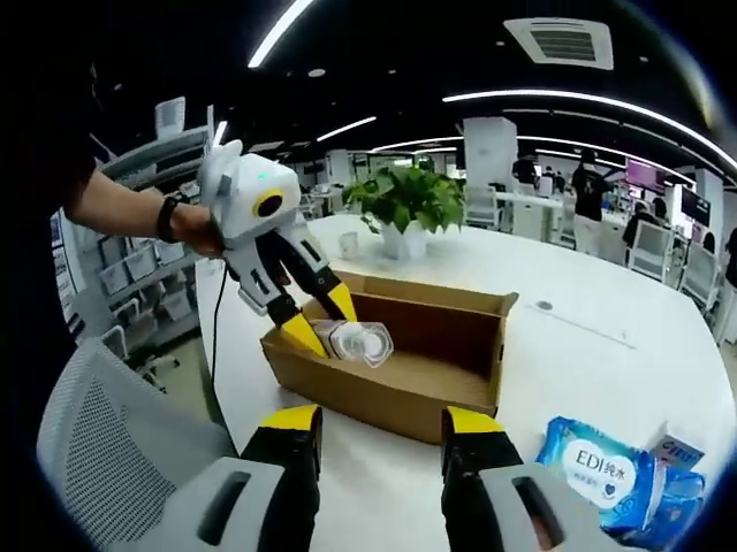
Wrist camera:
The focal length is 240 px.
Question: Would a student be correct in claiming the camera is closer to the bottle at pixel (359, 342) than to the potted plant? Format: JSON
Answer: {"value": "yes"}

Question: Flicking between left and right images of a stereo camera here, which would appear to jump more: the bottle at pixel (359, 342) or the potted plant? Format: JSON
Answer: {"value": "the bottle"}

